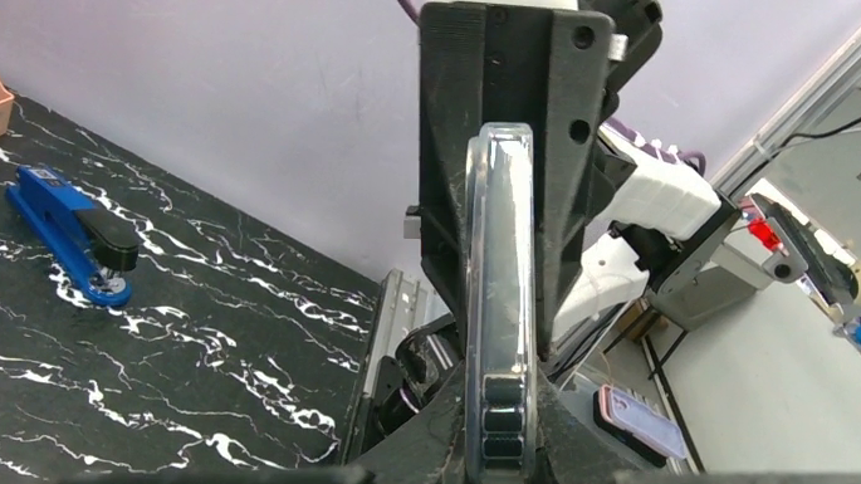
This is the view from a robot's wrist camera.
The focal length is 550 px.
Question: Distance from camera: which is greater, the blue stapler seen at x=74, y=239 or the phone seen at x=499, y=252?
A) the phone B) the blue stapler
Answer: B) the blue stapler

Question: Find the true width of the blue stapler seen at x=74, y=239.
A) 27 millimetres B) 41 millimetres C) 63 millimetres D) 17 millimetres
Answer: C) 63 millimetres

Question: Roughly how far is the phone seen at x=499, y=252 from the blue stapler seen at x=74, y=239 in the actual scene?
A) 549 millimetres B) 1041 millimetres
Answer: A) 549 millimetres

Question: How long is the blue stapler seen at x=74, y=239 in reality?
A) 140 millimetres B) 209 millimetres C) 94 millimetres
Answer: A) 140 millimetres

